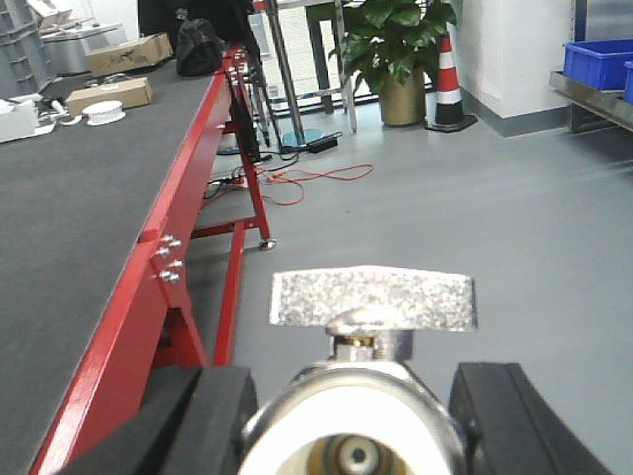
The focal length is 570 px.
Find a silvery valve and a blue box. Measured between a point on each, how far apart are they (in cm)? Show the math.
Silvery valve: pixel (371, 308), depth ≈ 14.5 cm
Blue box: pixel (593, 62), depth ≈ 255.2 cm
Difference across the image ≈ 137.3 cm
Depth difference = 255.2 − 14.5 = 240.7 cm
Total distance = √(difference across the image² + depth difference²) = √(137.3² + 240.7²) = 277.1 cm
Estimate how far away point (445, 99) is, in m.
3.364
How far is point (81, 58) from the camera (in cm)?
241.3
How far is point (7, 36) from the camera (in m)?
2.030
